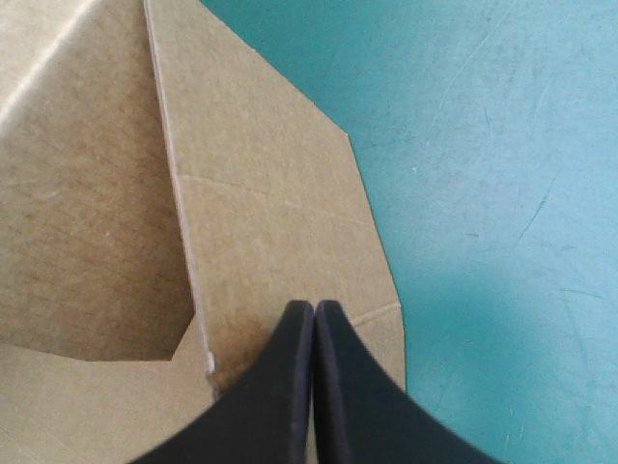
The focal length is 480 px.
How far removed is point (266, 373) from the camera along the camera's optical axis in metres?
0.084

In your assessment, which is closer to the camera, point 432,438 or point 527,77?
point 432,438

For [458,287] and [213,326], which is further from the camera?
[458,287]

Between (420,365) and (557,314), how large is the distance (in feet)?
0.238

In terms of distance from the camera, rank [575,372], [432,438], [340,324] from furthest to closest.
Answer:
[575,372]
[340,324]
[432,438]

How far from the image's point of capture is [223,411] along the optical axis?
0.237 ft

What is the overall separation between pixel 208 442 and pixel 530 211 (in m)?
0.225

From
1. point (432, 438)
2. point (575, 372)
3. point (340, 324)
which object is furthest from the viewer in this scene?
point (575, 372)

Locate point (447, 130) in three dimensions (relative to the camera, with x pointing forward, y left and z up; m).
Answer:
(0.264, -0.077, 0.044)

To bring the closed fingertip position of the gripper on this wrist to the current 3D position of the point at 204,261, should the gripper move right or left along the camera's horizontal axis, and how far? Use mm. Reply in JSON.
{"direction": "left", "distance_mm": 26}

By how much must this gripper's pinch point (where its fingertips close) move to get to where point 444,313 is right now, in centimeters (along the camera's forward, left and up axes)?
(13.1, -7.1, -2.3)

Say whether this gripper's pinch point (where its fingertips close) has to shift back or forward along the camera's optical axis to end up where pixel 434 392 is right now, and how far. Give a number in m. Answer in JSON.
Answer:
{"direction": "forward", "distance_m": 0.128}

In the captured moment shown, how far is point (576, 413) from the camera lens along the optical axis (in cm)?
22.9

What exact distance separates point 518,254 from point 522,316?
31 millimetres

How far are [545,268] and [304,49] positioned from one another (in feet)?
0.606

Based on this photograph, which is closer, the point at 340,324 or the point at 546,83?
the point at 340,324

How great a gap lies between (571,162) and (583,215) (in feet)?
0.088

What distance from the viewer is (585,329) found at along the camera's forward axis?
232mm

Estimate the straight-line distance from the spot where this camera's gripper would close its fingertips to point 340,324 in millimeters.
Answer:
21

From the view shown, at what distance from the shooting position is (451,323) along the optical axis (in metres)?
0.252

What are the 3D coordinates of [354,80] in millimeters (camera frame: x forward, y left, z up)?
(284, -28, 77)

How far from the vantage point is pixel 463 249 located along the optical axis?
0.254 meters

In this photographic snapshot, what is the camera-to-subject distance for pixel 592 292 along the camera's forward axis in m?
0.233

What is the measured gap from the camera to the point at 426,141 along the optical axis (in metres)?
0.267

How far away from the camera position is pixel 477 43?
26.4 cm

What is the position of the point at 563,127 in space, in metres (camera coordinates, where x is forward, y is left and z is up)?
(0.246, -0.130, 0.042)

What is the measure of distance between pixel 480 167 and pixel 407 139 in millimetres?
42
